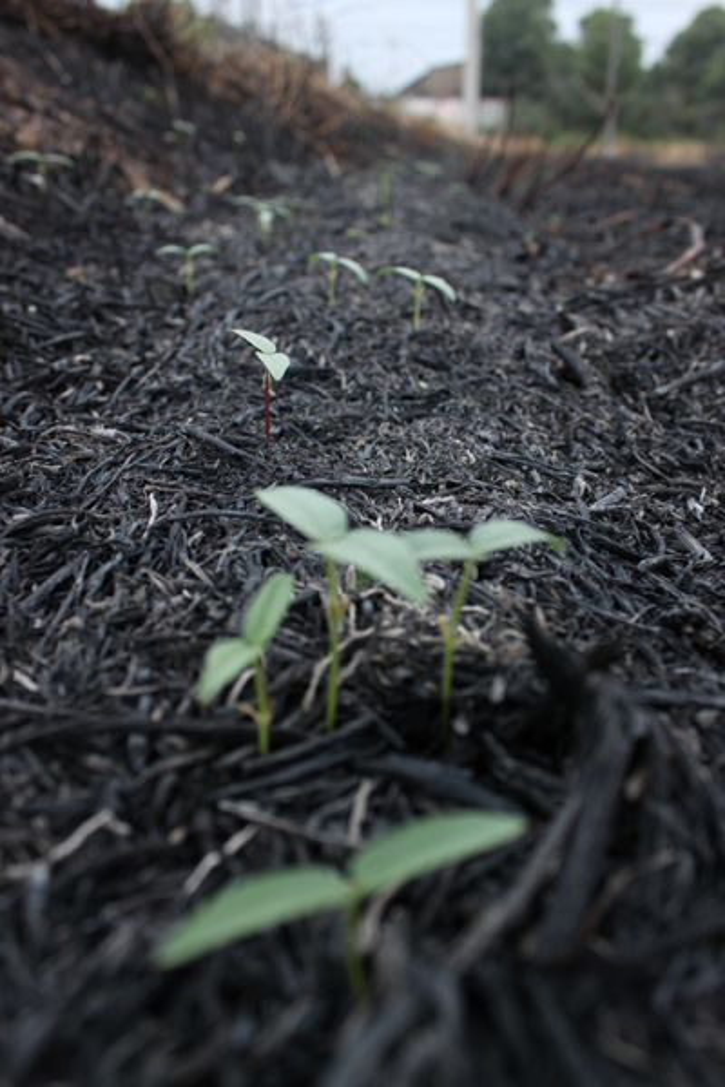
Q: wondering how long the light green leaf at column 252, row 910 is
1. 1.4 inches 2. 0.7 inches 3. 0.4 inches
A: 1. 1.4 inches
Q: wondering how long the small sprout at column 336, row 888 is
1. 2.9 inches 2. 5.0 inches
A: 1. 2.9 inches
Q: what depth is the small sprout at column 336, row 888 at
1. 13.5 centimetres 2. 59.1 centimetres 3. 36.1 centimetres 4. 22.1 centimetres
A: 1. 13.5 centimetres
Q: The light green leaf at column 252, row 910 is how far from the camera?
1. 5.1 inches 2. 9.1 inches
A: 1. 5.1 inches
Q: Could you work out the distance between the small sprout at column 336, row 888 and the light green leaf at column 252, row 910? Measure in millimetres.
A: 16 millimetres
